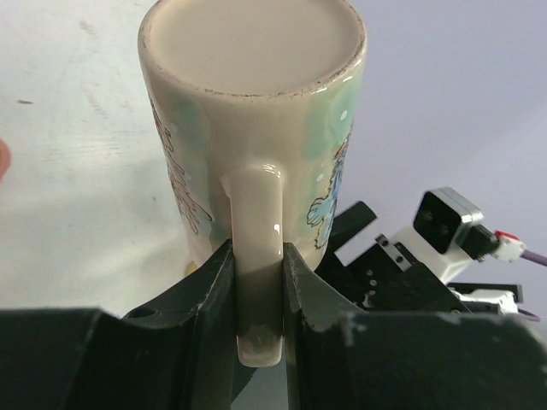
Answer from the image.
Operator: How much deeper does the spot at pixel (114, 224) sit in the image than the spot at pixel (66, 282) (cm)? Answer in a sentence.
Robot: Taking the spot at pixel (66, 282) as the reference, the spot at pixel (114, 224) is farther away by 5.6 cm.
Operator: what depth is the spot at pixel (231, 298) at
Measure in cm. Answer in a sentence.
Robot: The camera sees the spot at pixel (231, 298) at a depth of 12.3 cm.
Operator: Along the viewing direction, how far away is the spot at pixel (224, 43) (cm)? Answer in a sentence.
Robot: The camera sees the spot at pixel (224, 43) at a depth of 10.9 cm.
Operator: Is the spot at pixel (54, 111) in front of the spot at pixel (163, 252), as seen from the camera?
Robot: Yes.
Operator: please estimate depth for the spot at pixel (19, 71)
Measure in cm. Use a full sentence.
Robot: The distance between the camera and the spot at pixel (19, 71) comes out to 33.0 cm.
